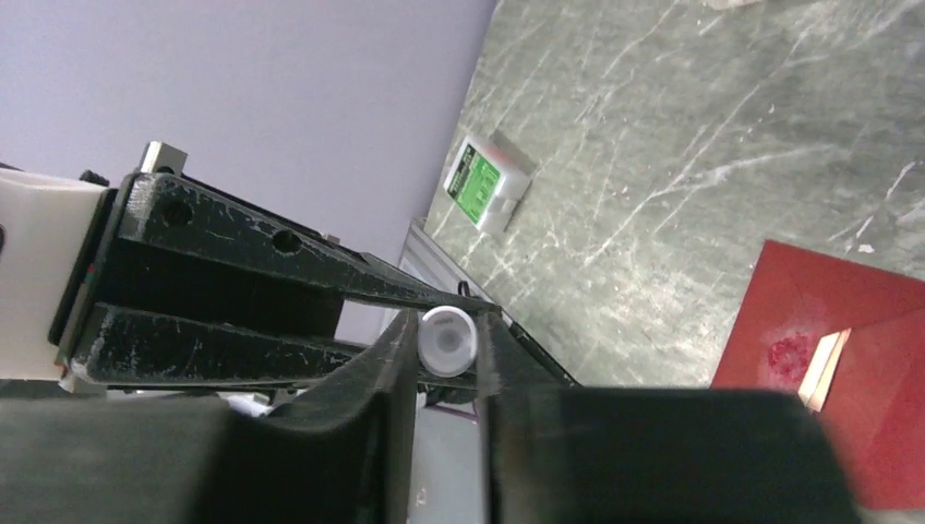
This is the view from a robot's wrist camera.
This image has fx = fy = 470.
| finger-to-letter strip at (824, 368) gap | 34.4 cm |
